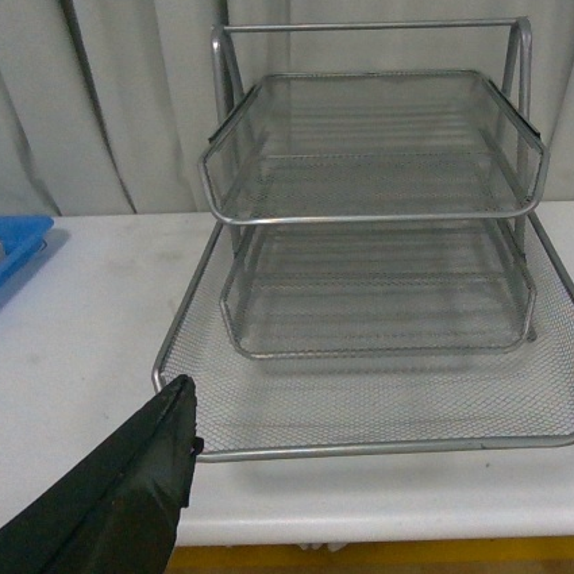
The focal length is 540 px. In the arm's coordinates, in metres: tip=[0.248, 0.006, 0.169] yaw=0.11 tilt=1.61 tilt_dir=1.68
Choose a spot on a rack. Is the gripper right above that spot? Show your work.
Rack: at (377, 216)
Where the gripper would land: below the picture
Error right in the picture ≈ 0.007 m
Error up in the picture ≈ 0.265 m
Picture right, in the arm's axes = (cos(yaw), sin(yaw)) = (cos(0.11), sin(0.11)) = (0.994, 0.110)
Picture up, in the arm's axes = (-sin(yaw), cos(yaw)) = (-0.110, 0.994)
Move = error right · picture right + error up · picture up = 0.007 · (0.994, 0.110) + 0.265 · (-0.110, 0.994) = (-0.022, 0.264) m
Target = tip + move = (0.248, 0.006) + (-0.022, 0.264) = (0.226, 0.270) m
Distance to move = √((-0.022)² + 0.264²) = 0.265 m
Lined up (within 0.02 m)? 0.265 ≥ 0.02, so no
